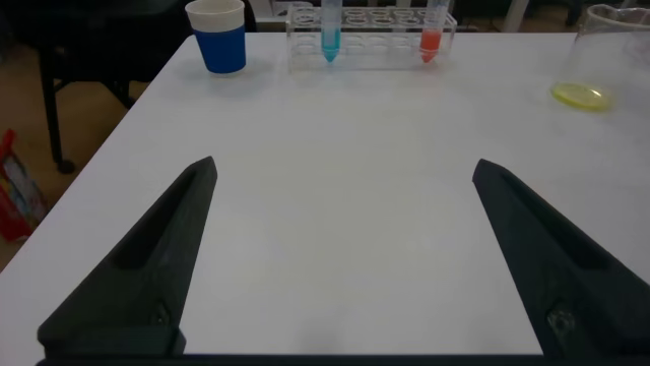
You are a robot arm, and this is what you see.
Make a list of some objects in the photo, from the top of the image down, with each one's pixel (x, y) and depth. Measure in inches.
1. test tube: [433, 14], 17.6 in
2. blue paper cup: [217, 25], 16.7 in
3. clear test tube rack: [371, 38], 22.9 in
4. black office chair: [114, 44], 37.1 in
5. test tube: [330, 50], 18.8 in
6. clear plastic beaker: [598, 62], 14.9 in

